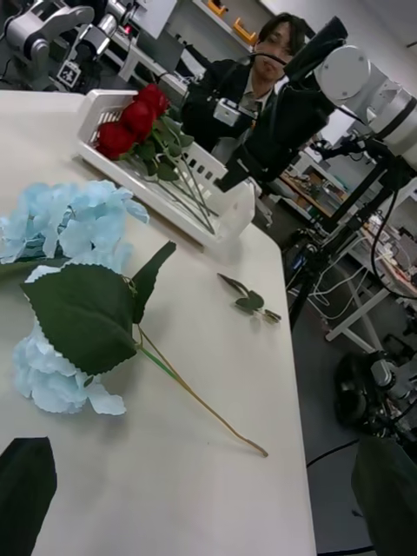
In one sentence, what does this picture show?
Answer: It shows a table with artificial blue flowers and a basket of red roses, with a person and robotic equipment in the background.
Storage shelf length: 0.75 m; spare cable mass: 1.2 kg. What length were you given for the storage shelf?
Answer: 0.75 m
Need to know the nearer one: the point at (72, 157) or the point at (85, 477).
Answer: point at (85, 477)
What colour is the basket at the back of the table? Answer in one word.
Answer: White
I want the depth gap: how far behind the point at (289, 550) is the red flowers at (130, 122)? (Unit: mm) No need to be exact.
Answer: 361
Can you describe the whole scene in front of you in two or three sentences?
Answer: A pale tabletop holds light blue artificial flowers with big green leaves and a long stem, along with a small loose sprig of leaves. Behind them is a basket holding red roses, and a dark-haired person in dark clothes is beyond the table. The surrounding room looks like a robotics lab, with robot arms, cables, shelves and cluttered benches.
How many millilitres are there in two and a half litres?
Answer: There are 2,500 millilitres in two and a half litres.
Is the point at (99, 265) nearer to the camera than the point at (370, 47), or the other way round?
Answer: point at (99, 265)
